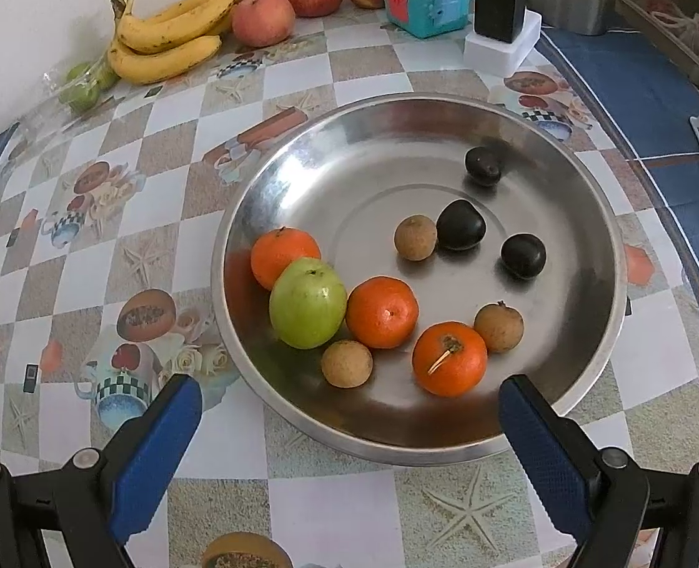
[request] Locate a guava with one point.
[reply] <307, 304>
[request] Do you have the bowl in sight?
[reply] Yes.
